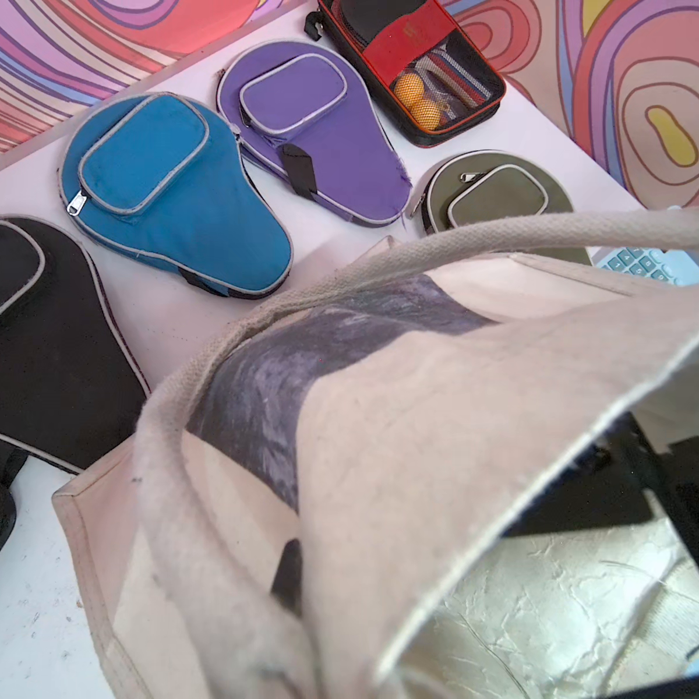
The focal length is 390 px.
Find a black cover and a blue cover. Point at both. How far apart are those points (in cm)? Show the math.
Black cover: pixel (41, 384), depth ~ 35.6 cm
Blue cover: pixel (161, 197), depth ~ 42.2 cm
Difference across the image ~ 20.2 cm
Depth difference = 42.2 - 35.6 = 6.6 cm
Distance = sqrt(difference across the image**2 + depth difference**2) = sqrt(20.2**2 + 6.6**2) = 21.3 cm
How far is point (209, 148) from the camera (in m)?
0.44
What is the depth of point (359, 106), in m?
0.52
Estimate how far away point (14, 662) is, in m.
0.32
